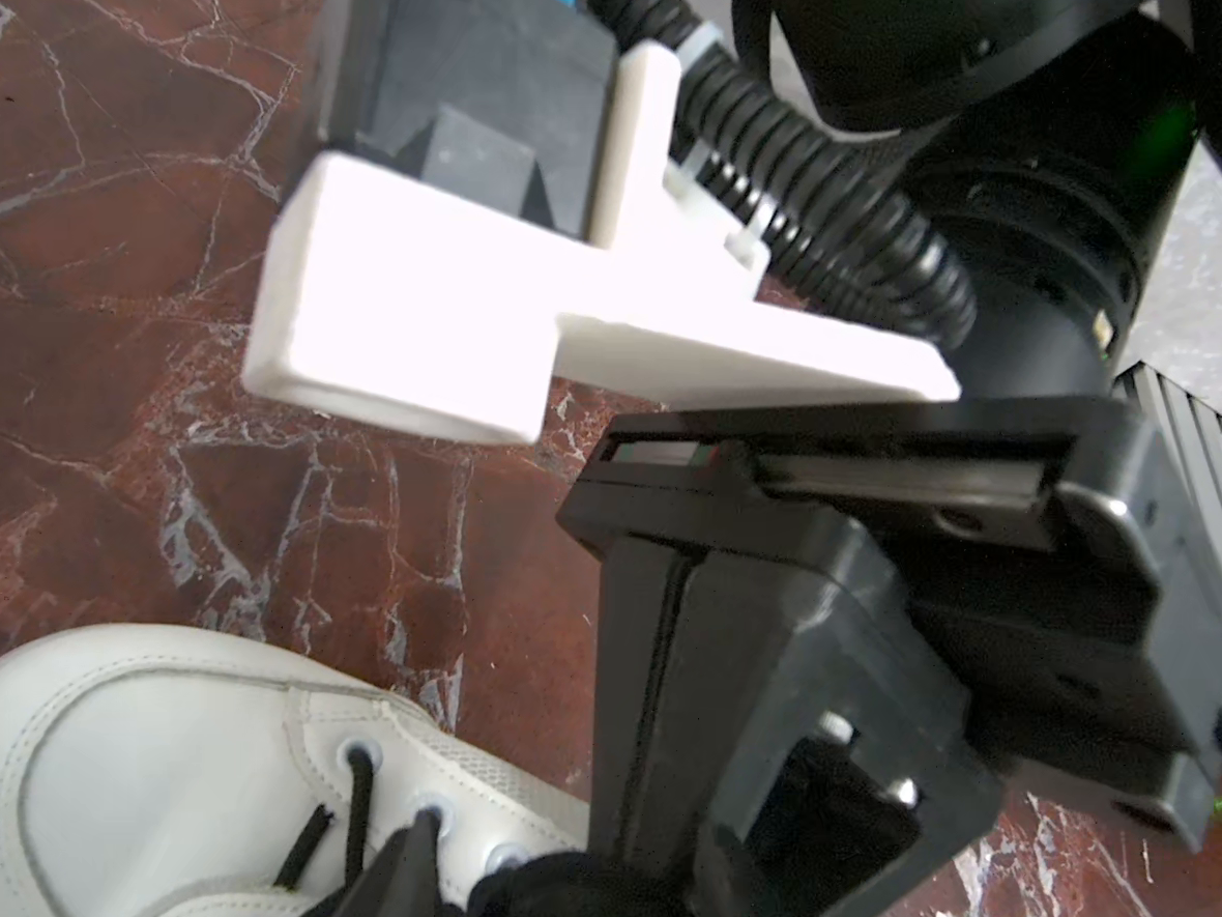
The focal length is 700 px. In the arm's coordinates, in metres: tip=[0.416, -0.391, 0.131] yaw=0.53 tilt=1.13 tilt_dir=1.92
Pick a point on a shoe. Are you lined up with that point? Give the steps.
Shoe: pixel (136, 763)
Spot straight below the gripper: (507, 896)
Error right in the image ~ -0.066 m
Error up in the image ~ 0.026 m
Image right, in the arm's axes = (cos(yaw), sin(yaw)) = (cos(0.53), sin(0.53)) = (0.863, 0.506)
Image up, in the arm's axes = (-sin(yaw), cos(yaw)) = (-0.506, 0.863)
Move = error right * image right + error up * image up = -0.066 * (0.863, 0.506) + 0.026 * (-0.506, 0.863) = (-0.070, -0.011) m
New position = tip + move = (0.416, -0.391) + (-0.070, -0.011) = (0.346, -0.402) m
Distance to move = sqrt((-0.070)**2 + (-0.011)**2) = 0.071 m
Lined up (within 0.02 m)? 0.071 >= 0.02, so no
